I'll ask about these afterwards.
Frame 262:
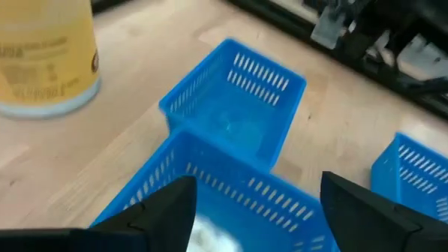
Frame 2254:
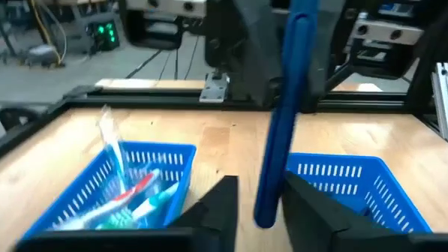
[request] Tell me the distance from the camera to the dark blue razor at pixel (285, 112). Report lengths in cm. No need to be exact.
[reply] 9 cm.
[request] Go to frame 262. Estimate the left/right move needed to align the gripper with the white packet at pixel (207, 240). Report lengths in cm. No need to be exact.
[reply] Something like 3 cm to the left.
